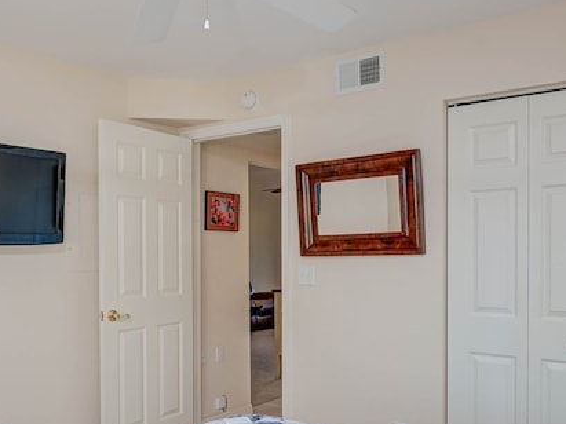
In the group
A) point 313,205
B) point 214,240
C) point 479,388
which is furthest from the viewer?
point 214,240

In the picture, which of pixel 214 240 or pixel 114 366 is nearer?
pixel 114 366

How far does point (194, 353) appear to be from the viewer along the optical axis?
13.0 ft

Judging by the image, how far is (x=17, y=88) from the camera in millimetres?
3075

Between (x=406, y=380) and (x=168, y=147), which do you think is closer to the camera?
(x=406, y=380)

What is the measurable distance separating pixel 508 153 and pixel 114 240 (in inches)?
84.8

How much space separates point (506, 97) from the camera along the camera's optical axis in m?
2.88

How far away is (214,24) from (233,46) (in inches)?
12.3

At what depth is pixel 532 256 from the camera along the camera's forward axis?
276 centimetres

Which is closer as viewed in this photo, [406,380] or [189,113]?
[406,380]

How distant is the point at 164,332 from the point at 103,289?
1.79 feet

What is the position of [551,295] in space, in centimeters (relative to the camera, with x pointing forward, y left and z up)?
(271, -124, -39)

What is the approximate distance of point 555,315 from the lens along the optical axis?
2.70 m

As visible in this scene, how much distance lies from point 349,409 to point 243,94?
2.02 meters

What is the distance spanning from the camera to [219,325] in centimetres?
431

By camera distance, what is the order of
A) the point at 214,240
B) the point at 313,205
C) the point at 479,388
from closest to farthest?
the point at 479,388
the point at 313,205
the point at 214,240

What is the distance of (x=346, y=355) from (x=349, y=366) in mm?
63

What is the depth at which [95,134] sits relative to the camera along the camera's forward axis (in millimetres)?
3482

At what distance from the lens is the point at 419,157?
9.95 feet

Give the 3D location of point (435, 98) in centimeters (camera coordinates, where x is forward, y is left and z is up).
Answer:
(302, -78, 58)

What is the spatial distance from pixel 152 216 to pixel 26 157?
2.80ft

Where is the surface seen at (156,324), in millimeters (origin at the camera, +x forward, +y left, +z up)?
(3524, 790, -700)

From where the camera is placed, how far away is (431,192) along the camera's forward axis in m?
3.01
